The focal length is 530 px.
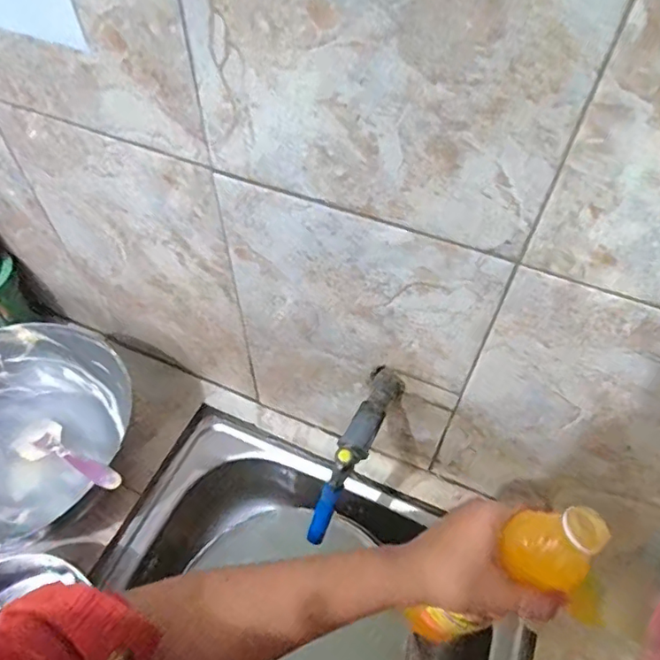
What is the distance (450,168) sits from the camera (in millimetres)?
341

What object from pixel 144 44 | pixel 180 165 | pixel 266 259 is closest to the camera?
pixel 144 44

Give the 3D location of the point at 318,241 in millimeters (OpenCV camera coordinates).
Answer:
(-9, -74, 446)

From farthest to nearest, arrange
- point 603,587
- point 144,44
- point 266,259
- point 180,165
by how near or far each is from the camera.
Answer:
point 603,587
point 266,259
point 180,165
point 144,44

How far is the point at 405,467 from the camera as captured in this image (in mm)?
724

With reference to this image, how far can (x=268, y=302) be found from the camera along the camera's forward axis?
550 mm

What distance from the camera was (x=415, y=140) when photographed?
1.105 feet

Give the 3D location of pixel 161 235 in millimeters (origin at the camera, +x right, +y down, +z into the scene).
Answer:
(-173, -97, 545)

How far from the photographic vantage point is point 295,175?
1.313ft

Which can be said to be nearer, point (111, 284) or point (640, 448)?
point (640, 448)

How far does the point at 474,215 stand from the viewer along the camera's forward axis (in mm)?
360

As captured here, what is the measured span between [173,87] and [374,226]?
0.591 feet

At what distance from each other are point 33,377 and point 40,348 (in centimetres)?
4.2

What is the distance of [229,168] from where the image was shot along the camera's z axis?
0.423m

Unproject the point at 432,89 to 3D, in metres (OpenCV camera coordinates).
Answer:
(0.059, -0.139, 0.308)

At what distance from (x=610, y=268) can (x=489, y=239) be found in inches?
3.10

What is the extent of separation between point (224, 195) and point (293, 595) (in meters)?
0.316

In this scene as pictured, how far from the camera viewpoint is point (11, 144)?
0.546 m

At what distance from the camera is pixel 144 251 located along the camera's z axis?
58.4 cm

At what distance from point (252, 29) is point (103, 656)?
37.5cm

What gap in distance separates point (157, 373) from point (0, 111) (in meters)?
0.398

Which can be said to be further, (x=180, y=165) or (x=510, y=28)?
(x=180, y=165)

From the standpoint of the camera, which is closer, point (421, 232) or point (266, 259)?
point (421, 232)
